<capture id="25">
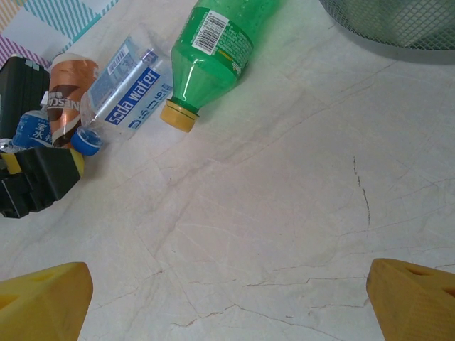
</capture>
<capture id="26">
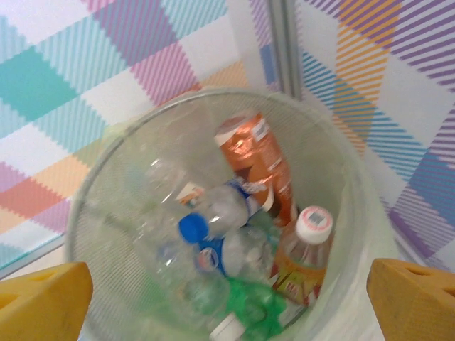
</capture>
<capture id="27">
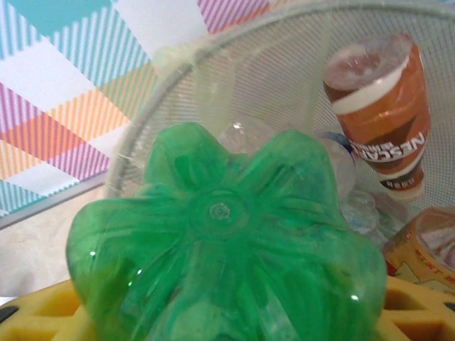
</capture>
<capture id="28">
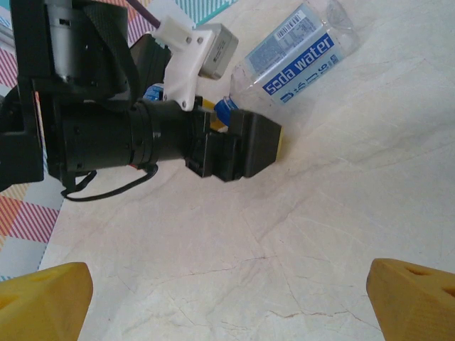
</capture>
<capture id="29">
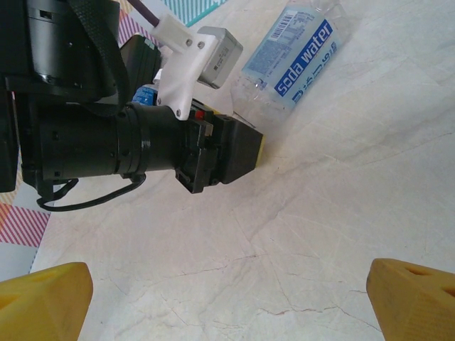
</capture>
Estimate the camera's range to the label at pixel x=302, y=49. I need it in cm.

approx. 25.5 cm

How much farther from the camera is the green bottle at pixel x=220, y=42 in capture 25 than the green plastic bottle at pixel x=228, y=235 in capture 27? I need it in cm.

14.7 cm

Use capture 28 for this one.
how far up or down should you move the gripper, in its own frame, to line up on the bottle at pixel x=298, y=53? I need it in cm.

up 5.6 cm

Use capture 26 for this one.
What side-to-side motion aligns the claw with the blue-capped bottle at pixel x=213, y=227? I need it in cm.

left 1.4 cm

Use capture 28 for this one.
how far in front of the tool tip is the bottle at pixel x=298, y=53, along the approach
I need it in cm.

approx. 22.6 cm

